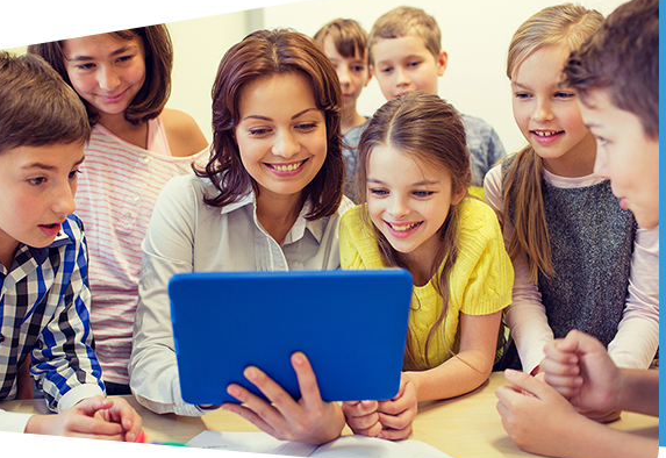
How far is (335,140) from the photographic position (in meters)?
1.27

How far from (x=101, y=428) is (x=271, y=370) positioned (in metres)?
0.45

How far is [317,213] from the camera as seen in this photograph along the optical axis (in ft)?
4.28

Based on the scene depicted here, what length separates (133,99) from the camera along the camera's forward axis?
1413mm

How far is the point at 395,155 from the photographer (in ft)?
3.77

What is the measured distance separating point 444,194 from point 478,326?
25cm

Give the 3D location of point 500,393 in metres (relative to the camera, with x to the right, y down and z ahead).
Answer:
(0.28, 0.28, 1.12)

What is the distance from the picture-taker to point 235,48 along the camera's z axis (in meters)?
1.27

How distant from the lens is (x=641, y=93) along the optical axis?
0.96 meters

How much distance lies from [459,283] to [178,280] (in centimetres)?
51

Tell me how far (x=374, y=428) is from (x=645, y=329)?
1.57ft

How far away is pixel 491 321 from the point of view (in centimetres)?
119

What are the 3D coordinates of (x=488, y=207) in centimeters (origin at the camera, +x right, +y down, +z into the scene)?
(28, -4, 117)

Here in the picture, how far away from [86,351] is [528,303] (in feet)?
3.03

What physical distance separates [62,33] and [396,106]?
0.84 meters

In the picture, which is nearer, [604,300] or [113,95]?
[604,300]

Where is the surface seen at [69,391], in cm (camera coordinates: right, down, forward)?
(-56, 34, 137)

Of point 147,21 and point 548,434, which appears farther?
point 147,21

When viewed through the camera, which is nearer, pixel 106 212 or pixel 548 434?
pixel 548 434

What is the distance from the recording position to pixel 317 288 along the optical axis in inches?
39.3

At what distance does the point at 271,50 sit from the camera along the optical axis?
1.23 m
